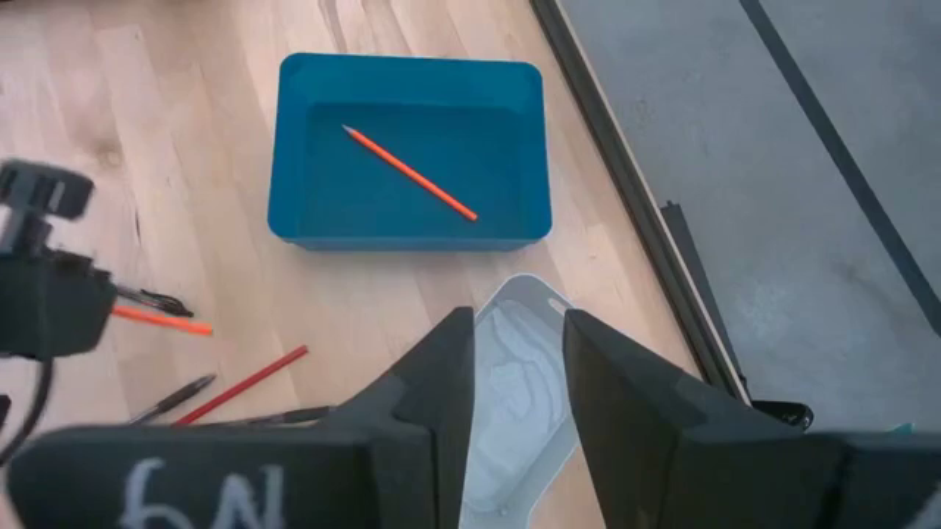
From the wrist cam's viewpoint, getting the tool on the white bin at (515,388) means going down.
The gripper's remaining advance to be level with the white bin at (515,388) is 29.8 cm.
